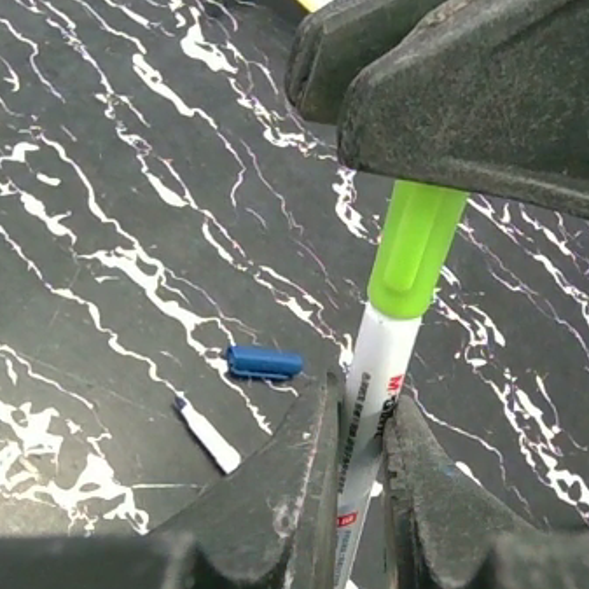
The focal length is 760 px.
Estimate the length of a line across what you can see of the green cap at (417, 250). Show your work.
Real size ≈ 1.1 cm
Edges: (380, 240), (444, 258)
Size in pixels = √((444 − 380)² + (258 − 240)²) = 66 px
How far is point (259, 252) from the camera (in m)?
0.446
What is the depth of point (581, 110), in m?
0.106
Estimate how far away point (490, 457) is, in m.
0.464
